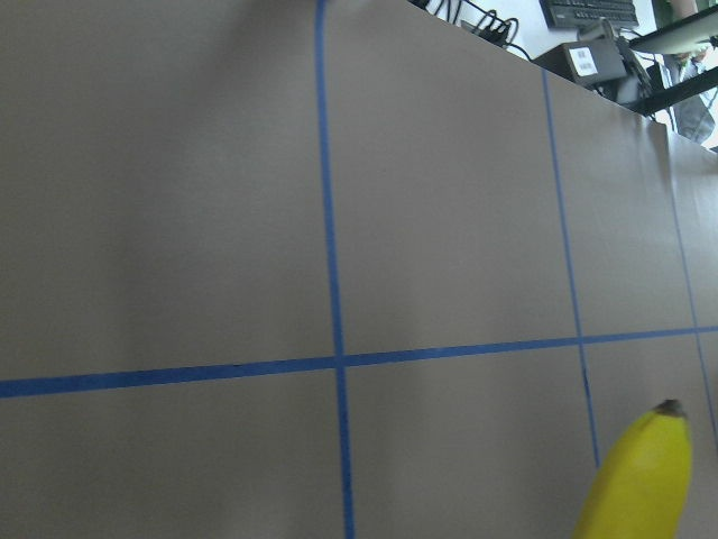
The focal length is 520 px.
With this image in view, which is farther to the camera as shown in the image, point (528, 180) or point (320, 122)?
point (528, 180)

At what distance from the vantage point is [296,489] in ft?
1.33

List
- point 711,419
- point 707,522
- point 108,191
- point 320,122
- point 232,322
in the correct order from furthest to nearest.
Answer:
point 711,419 > point 707,522 > point 320,122 > point 232,322 > point 108,191

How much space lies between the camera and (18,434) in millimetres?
305

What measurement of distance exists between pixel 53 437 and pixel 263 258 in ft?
0.62

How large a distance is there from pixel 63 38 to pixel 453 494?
0.50 metres

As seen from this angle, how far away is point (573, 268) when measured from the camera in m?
0.71

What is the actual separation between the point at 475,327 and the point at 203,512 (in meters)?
0.33

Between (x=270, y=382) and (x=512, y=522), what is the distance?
32.4cm

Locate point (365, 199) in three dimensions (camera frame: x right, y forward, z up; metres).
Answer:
(0.006, 0.504, 0.070)

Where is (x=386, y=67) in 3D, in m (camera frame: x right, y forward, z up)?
(0.029, 0.555, 0.217)

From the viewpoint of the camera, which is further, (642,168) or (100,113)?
(642,168)

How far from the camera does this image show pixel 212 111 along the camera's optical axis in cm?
42.0

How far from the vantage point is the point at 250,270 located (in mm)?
416

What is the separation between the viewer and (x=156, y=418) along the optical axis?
13.90 inches

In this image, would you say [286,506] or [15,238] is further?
[286,506]

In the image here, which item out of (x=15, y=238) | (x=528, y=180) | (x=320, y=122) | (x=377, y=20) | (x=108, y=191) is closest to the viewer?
(x=15, y=238)

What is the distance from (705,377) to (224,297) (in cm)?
90.1

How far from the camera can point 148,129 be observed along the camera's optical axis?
0.39 metres

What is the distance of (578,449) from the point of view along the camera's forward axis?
646 millimetres

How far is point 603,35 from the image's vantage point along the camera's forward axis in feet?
3.58

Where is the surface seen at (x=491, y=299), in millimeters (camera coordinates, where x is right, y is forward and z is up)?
(152, 595, -31)

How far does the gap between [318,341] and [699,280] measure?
863 mm
